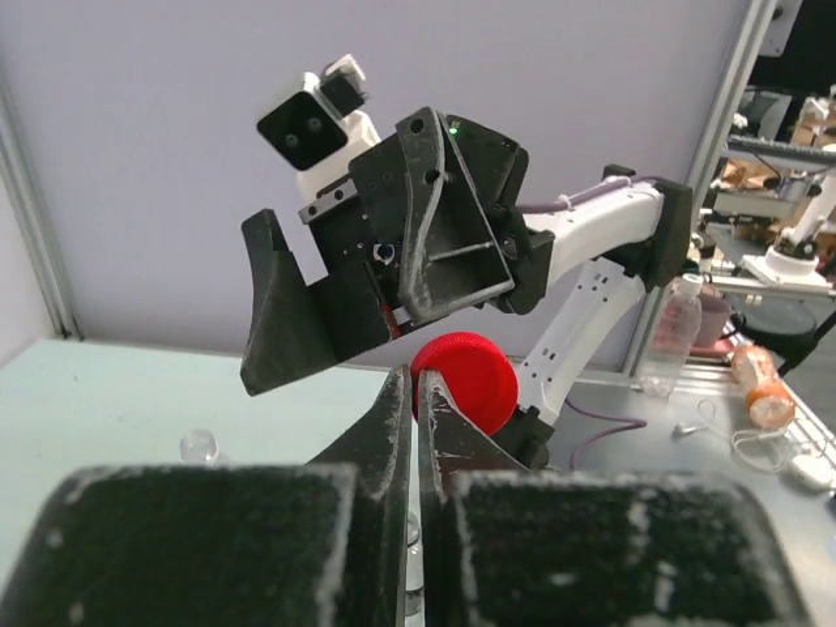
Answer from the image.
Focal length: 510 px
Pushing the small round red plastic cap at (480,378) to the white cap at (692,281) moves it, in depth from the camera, farther
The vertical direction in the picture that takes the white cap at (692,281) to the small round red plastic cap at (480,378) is down.
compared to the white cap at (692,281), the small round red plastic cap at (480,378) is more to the left in this shot.
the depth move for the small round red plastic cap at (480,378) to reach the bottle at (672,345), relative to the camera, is farther
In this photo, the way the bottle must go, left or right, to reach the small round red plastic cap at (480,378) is left.
